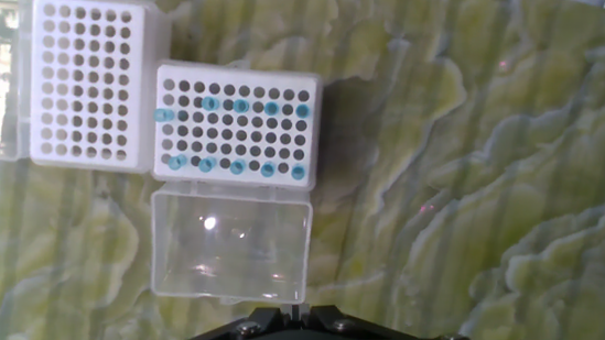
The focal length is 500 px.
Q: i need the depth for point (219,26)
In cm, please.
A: Point (219,26) lies at roughly 39.2 cm from the camera.
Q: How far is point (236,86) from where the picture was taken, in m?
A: The camera is separated from point (236,86) by 0.341 m.
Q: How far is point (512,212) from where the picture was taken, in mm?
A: Point (512,212) sits 412 mm from the camera.
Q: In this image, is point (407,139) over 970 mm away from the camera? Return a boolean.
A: False
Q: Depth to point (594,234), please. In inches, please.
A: In this image, the depth of point (594,234) is roughly 16.3 in.
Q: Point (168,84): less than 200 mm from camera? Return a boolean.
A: False
